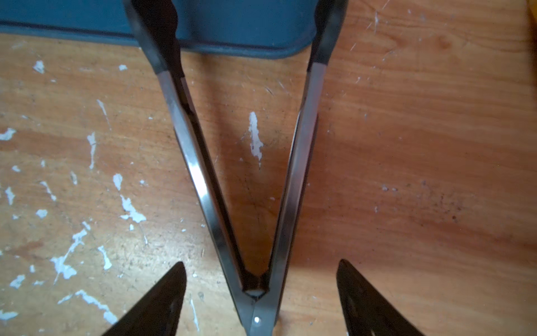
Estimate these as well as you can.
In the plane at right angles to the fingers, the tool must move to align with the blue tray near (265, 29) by 1 millimeter right and 105 millimeters up.
